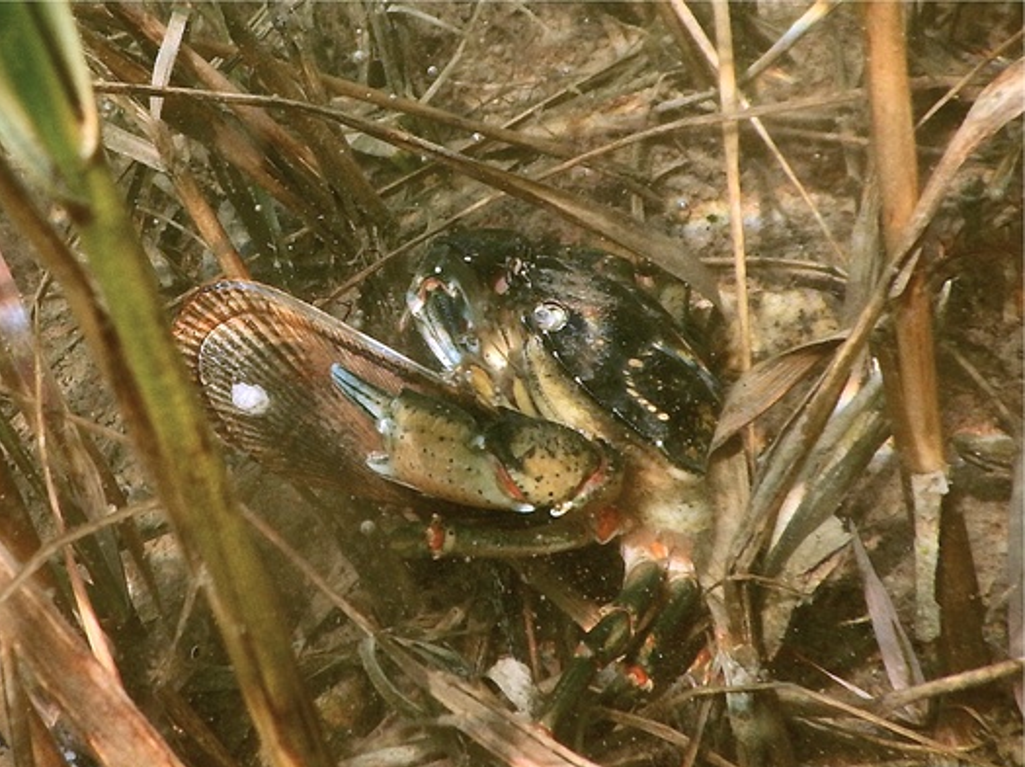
The ribbed shell near <293, 383> has a width of 3.7 centimetres.
The camera is separated from the ribbed shell near <293, 383> by 33.3 centimetres.
